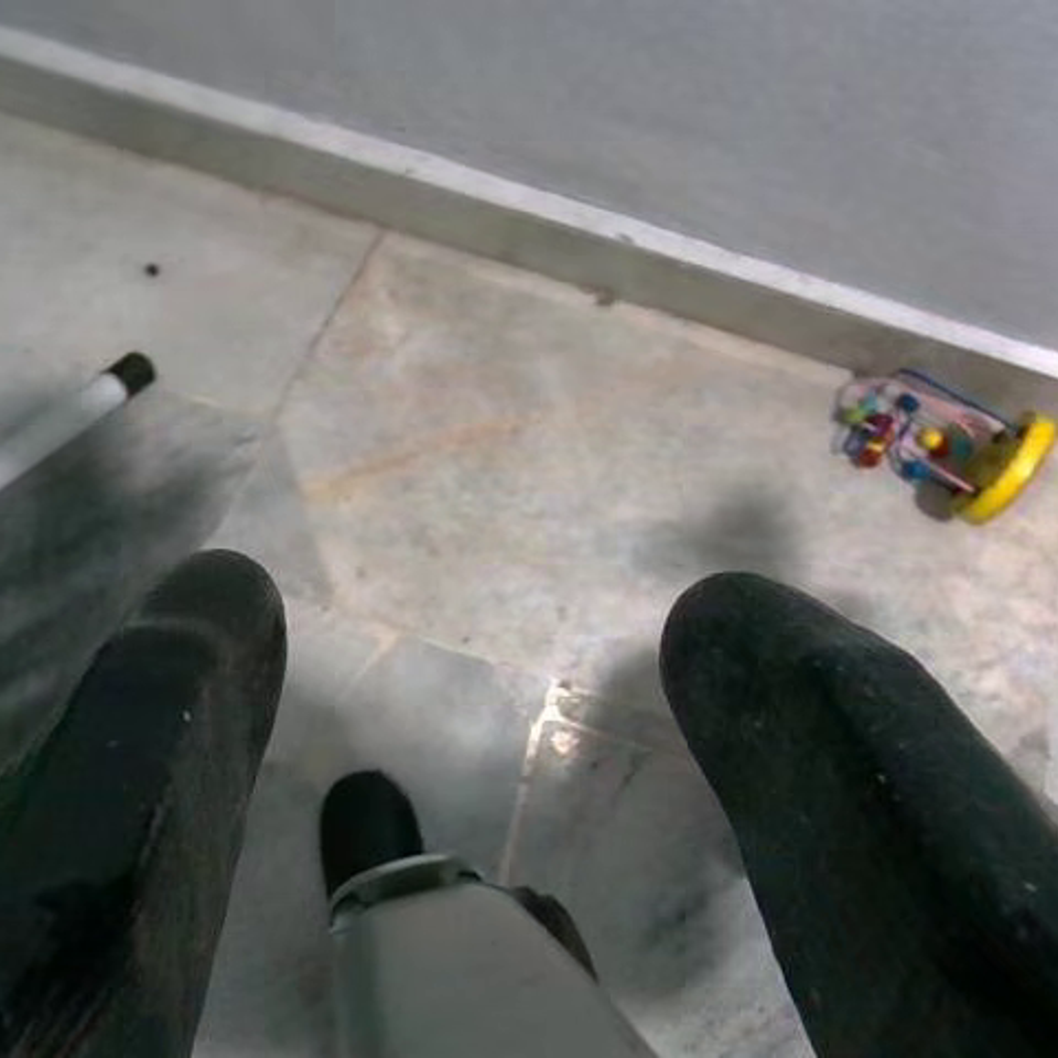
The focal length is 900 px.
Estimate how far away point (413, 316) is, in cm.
67.8
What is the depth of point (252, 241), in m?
0.680
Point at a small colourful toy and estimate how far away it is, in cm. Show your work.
Location: (907, 419)
Edges: (845, 387), (1030, 480)
Size in the image = sqrt((1030 - 845)^2 + (480 - 387)^2) = 207 px
True size ≈ 14.0 cm
Depth = focal length * true size / size in the image = 900 * 14.0 / 207 = 60.9 cm
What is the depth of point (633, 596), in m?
0.654
